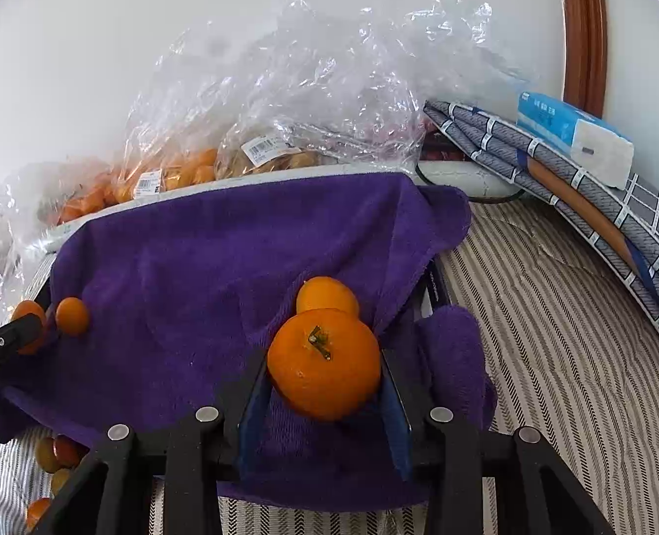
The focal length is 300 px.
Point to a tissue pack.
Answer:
(574, 137)

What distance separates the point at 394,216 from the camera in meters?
0.200

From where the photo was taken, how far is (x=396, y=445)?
0.243 ft

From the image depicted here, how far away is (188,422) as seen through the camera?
67 mm

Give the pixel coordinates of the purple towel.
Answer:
(220, 260)

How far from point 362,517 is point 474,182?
0.253 meters

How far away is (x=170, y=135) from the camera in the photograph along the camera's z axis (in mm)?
324

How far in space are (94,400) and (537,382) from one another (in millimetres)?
264

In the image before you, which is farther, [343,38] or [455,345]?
[343,38]

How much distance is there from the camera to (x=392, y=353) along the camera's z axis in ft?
0.346

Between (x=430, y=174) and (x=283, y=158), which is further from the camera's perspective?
(x=283, y=158)

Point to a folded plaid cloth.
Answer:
(614, 221)

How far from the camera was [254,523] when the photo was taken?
96mm

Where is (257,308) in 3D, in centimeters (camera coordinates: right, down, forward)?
(-4.1, 2.4, 17.0)

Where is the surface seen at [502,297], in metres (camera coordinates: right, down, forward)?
(0.110, 0.018, 0.170)

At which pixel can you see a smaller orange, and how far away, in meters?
(327, 295), 0.146 meters

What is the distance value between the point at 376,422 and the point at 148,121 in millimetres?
422

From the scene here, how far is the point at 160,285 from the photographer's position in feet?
0.658

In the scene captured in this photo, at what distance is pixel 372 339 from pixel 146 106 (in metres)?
0.410

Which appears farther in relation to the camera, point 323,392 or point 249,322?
point 249,322

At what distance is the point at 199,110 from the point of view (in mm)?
314
